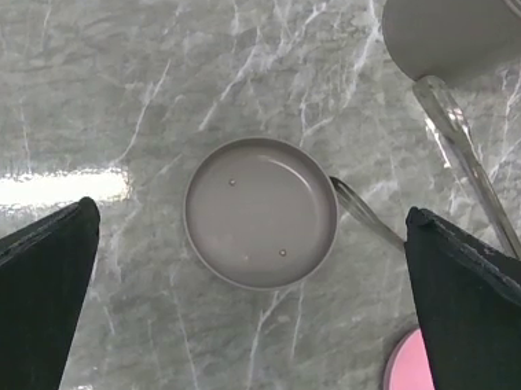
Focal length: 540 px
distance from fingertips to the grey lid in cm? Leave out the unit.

25.8

